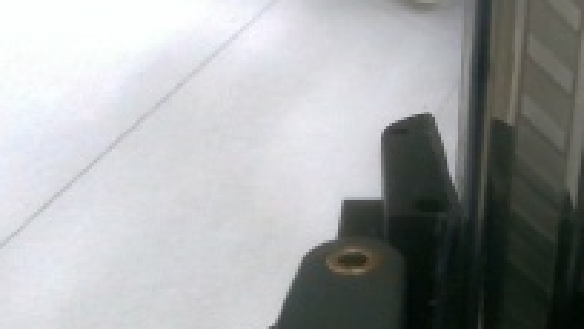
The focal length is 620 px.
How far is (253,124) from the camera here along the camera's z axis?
25.2 cm

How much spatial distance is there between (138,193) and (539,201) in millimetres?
175

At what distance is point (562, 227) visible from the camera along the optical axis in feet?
0.23

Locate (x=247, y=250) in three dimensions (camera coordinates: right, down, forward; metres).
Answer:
(-0.014, 0.029, 0.214)

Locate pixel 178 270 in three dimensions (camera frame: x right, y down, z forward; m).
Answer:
(-0.035, 0.034, 0.207)

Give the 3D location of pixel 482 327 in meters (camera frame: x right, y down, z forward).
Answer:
(0.024, 0.021, 0.076)

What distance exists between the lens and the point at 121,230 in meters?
0.21

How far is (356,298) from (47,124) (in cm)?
19.2

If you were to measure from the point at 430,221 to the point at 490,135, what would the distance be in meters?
0.02

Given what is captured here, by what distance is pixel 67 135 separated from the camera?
0.781 feet

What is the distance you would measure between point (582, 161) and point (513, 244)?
0.01m

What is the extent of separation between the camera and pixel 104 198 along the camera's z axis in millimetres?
223

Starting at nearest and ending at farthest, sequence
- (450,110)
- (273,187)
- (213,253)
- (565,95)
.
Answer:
1. (565,95)
2. (213,253)
3. (273,187)
4. (450,110)

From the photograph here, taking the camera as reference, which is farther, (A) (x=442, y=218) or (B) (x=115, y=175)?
(B) (x=115, y=175)

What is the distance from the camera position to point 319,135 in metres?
0.25

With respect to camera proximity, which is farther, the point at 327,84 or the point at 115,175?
the point at 327,84

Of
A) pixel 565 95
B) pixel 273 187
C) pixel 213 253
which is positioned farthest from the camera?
pixel 273 187

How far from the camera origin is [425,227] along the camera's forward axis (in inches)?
3.46

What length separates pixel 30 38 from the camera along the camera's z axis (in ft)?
0.88

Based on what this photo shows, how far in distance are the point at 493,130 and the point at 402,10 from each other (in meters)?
0.26

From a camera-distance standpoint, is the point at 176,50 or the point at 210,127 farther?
the point at 176,50

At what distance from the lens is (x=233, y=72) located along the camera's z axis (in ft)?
0.88
